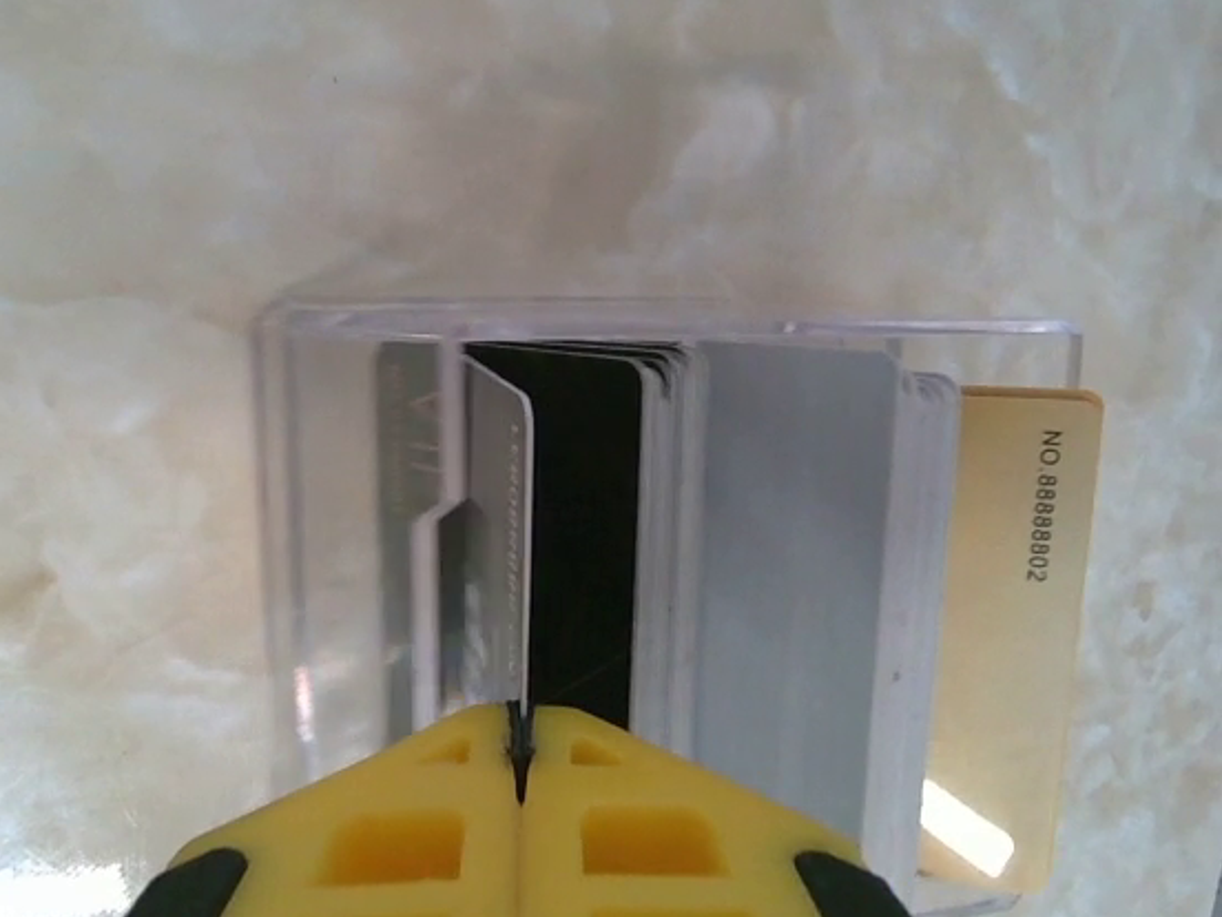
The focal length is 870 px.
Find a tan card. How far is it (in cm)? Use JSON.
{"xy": [1021, 514], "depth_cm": 14.1}
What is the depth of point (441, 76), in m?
0.153
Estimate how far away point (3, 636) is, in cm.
13.7
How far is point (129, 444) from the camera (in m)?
0.141
